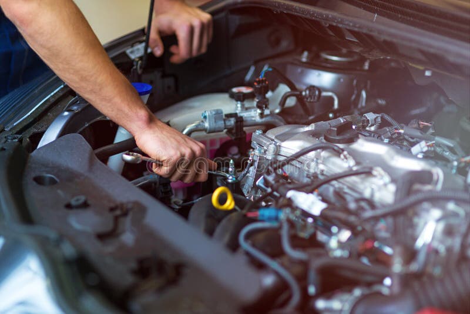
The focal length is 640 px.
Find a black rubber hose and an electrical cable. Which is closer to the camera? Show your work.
Black rubber hose: at (325, 180), depth ≈ 92.2 cm
Electrical cable: at (271, 261), depth ≈ 81.5 cm
Depths: 81.5 < 92.2
Answer: electrical cable
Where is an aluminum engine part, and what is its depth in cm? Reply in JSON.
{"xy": [336, 163], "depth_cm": 97.3}
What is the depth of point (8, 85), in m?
1.432
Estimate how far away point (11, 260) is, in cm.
84.6
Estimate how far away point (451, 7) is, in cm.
103.6
